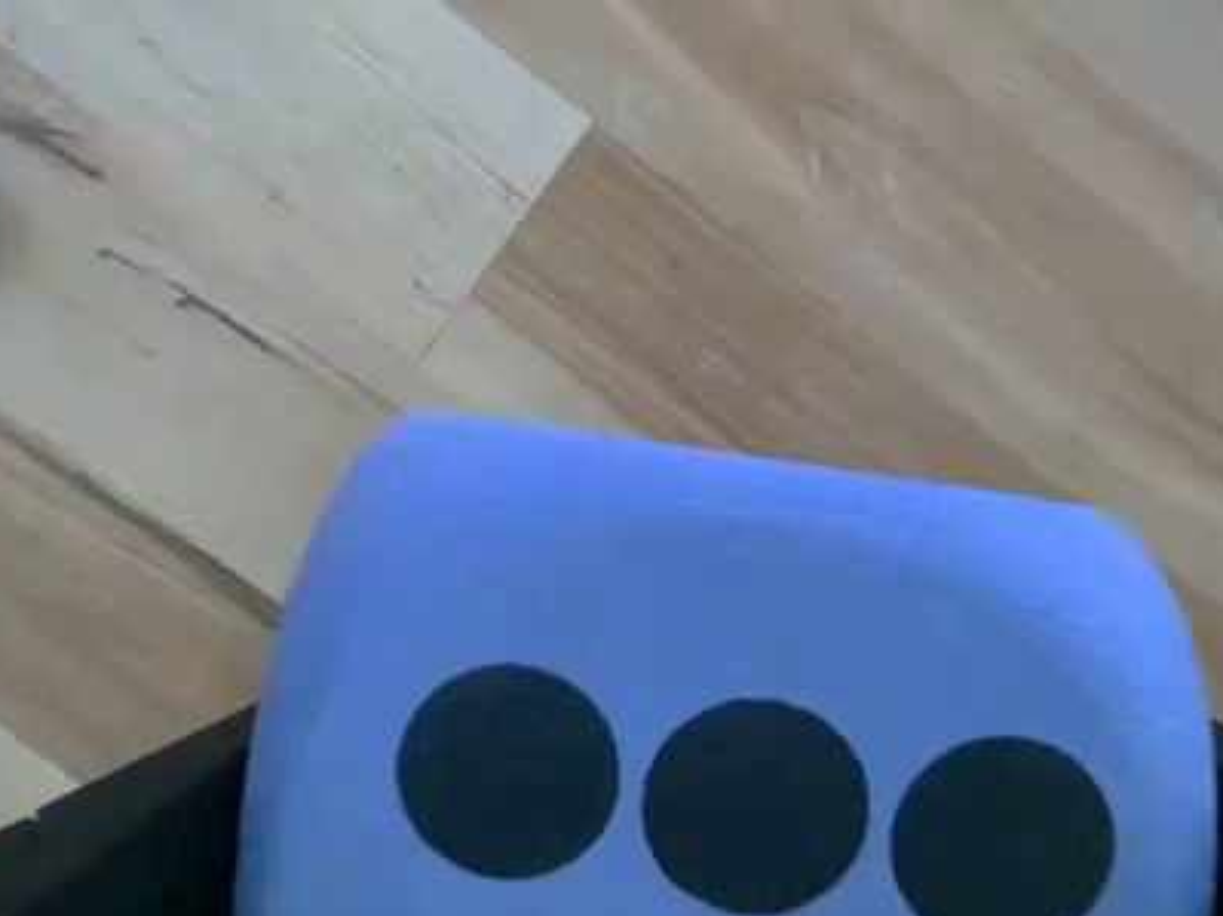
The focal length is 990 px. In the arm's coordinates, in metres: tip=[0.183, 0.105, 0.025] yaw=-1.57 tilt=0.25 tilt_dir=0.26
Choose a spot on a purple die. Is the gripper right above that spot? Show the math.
Purple die: at (731, 801)
Spot straight below the gripper: (720, 714)
Gap right in the picture ~ -0.001 m
Gap up in the picture ~ 0.006 m (measured parallel to the ground, though from here the point appears below the landing spot)
Picture right, in the arm's axes = (cos(yaw), sin(yaw)) = (cos(-1.57), sin(-1.57)) = (0.001, -1.000)
Picture up, in the arm's axes = (-sin(yaw), cos(yaw)) = (1.000, 0.001)
Move = gap right * picture right + gap up * picture up = -0.001 * (0.001, -1.000) + 0.006 * (1.000, 0.001) = (0.006, 0.001) m
Target = tip + move = (0.183, 0.105) + (0.006, 0.001) = (0.189, 0.106) m
Length of the move = sqrt(0.006**2 + 0.001**2) = 0.006 m
Lined up (within 0.02 m)? 0.006 < 0.02, so yes
